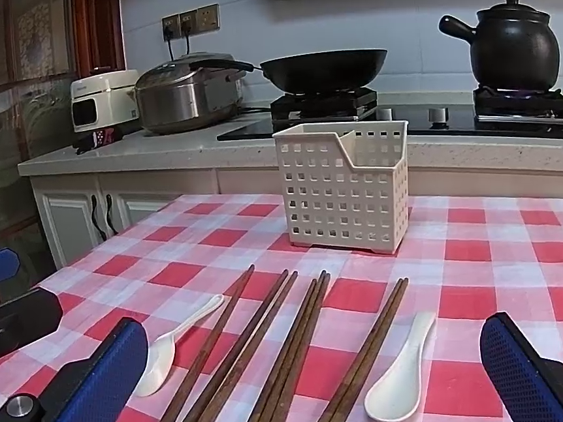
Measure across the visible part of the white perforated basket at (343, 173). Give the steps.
True span ≈ 16.3 cm
Edges: (340, 122), (341, 246)
Span in pixels = sqrt((341 - 340)^2 + (246 - 122)^2) = 124 px
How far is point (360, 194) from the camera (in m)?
0.458
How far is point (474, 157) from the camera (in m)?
0.589
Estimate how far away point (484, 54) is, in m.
0.756
